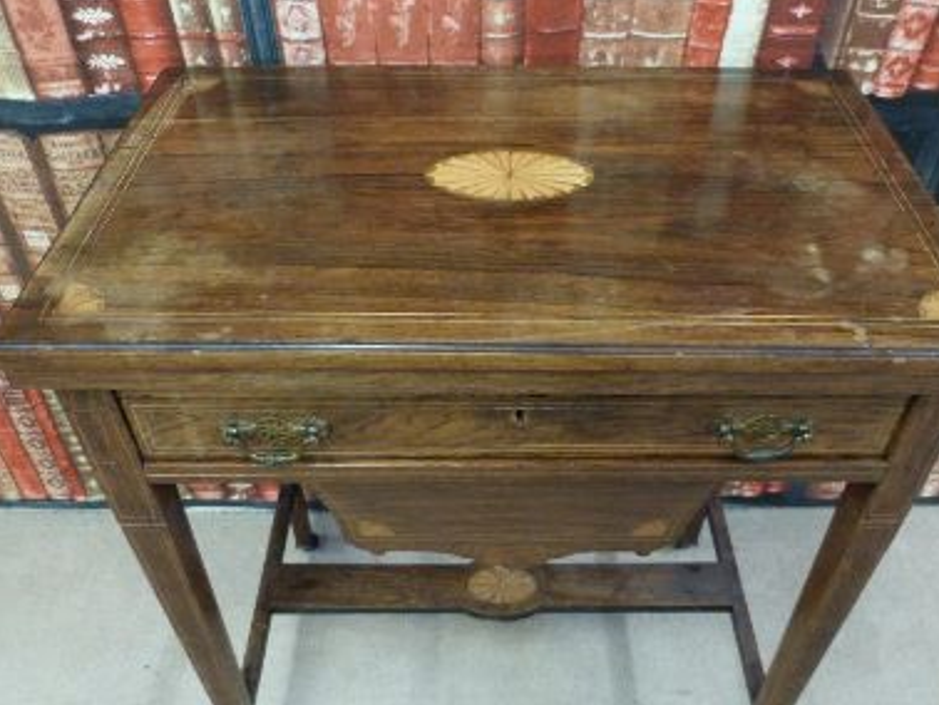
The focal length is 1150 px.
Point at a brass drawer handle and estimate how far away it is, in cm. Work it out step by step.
Pixel: (274, 438)
Opposite edges: (222, 438), (329, 435)
Size in the image = sqrt((329 - 222)**2 + (438 - 435)**2) = 107 px
Physical size ~ 8.3 cm
Distance = focal length * physical size / size in the image = 1150 * 8.3 / 107 = 89.2 cm
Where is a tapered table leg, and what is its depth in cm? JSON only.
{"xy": [170, 567], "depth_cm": 101.2}
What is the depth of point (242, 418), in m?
0.888
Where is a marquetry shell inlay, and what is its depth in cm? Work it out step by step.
Pixel: (510, 175)
Opposite edges: (428, 175), (589, 177)
Size in the image = sqrt((589 - 428)**2 + (177 - 175)**2) = 161 px
Physical size ~ 14.0 cm
Distance = focal length * physical size / size in the image = 1150 * 14.0 / 161 = 100.0 cm
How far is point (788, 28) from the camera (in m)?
1.181
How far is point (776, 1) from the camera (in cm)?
116.1
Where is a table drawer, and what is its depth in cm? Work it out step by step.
Pixel: (510, 425)
Opposite edges: (137, 425), (898, 418)
Size in the image = sqrt((898 - 137)**2 + (425 - 418)**2) = 761 px
Physical size ~ 59.2 cm
Distance = focal length * physical size / size in the image = 1150 * 59.2 / 761 = 89.5 cm
